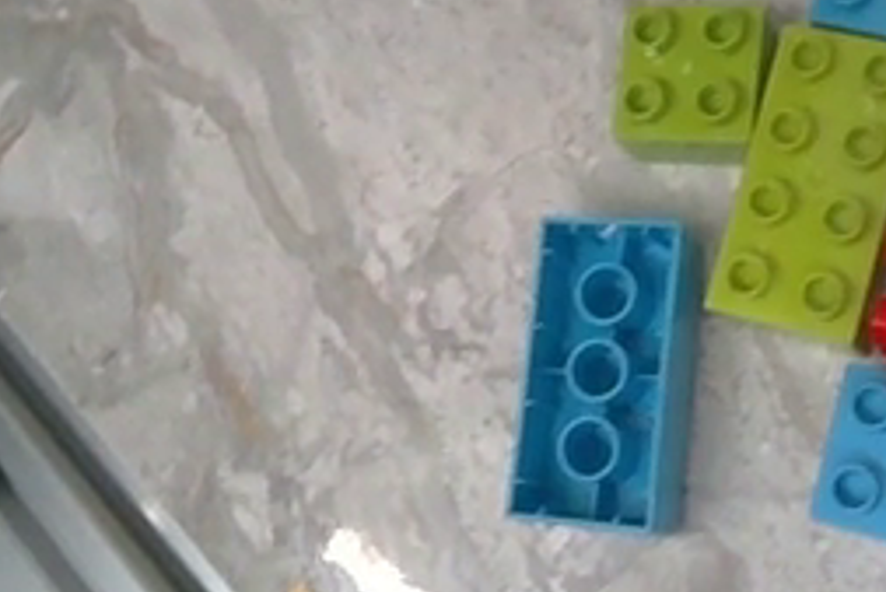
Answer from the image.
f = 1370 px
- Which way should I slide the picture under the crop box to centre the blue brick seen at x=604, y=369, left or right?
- Left.
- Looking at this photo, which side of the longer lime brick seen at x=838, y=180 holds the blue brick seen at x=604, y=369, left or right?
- Left.
